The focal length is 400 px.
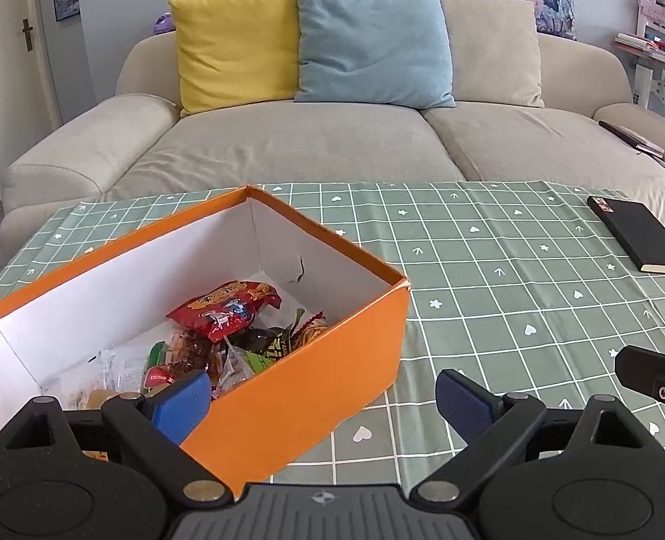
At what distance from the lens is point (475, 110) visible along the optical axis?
3.139 ft

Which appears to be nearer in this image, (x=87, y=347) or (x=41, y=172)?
(x=87, y=347)

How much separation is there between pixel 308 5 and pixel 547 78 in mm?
837

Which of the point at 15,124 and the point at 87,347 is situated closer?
the point at 87,347

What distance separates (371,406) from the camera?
1.039 ft

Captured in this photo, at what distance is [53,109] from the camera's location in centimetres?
220.3

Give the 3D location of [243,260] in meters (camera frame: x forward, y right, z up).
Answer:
(0.433, -0.098, 0.010)

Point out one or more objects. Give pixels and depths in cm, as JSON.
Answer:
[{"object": "beige sofa", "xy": [321, 148], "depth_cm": 76.1}, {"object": "yellow cushion", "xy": [236, 44], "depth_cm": 100.9}, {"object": "open orange box", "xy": [300, 378], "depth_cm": 22.8}, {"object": "blue cushion", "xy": [372, 44], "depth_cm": 96.7}, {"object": "beige cushion", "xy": [492, 47], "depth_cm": 101.9}, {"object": "red snack bag", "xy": [227, 308], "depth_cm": 33.8}]

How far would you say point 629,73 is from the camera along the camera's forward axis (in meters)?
1.215

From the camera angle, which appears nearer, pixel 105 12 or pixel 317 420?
pixel 317 420

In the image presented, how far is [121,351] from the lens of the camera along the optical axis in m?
0.355

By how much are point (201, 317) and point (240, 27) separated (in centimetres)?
100.1

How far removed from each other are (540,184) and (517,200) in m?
0.106

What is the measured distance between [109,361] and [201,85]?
96.4cm

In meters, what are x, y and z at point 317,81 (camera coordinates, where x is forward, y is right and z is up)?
(1.014, -0.040, 0.519)

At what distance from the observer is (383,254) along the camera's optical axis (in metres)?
0.488

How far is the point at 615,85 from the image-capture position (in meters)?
1.154

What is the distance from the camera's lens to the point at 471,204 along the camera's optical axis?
59.1 cm
